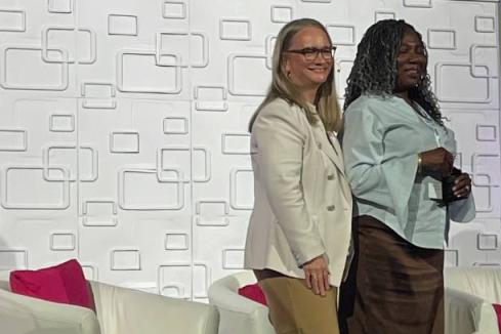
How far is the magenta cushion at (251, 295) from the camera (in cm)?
528.1
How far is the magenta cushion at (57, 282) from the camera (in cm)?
492.2
